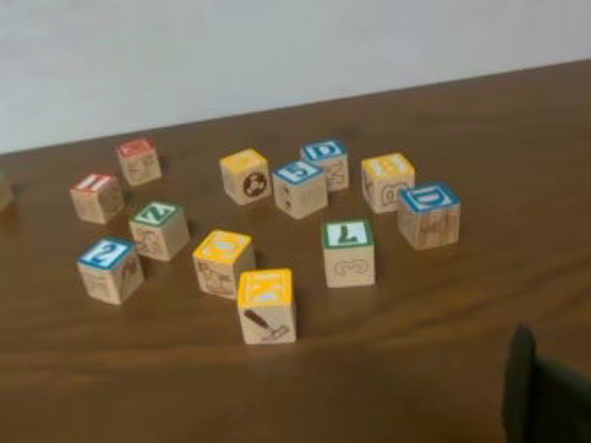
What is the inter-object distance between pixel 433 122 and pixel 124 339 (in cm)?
35.0

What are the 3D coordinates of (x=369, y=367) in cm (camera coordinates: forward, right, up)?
(31.6, 3.8, -7.8)

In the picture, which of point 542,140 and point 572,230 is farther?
point 542,140

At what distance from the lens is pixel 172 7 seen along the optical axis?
21.40 inches

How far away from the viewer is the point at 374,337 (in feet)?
1.095

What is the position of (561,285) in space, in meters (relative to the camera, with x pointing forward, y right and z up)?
(0.358, 0.152, -0.036)

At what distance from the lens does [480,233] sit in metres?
0.405

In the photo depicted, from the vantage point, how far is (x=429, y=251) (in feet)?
1.295

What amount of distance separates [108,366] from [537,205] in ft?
1.013

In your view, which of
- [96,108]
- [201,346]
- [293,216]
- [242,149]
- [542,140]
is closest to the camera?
[201,346]

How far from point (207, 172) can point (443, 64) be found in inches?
10.95

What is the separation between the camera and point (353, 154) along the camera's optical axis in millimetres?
515

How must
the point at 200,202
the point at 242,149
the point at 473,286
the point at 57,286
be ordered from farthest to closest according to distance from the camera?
the point at 242,149, the point at 200,202, the point at 57,286, the point at 473,286

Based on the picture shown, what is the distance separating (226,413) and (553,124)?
387 millimetres

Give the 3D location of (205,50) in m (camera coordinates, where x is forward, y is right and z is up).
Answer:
(0.571, -0.092, 0.174)

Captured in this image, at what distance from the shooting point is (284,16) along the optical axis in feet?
1.853

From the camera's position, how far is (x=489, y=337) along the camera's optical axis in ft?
1.074

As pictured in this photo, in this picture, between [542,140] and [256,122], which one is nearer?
[542,140]

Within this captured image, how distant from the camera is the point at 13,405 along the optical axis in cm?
30.9

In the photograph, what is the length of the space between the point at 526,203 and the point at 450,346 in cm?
15.4

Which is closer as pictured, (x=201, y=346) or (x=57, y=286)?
(x=201, y=346)

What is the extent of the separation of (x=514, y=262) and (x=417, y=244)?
58 millimetres

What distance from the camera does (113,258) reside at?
0.365 meters
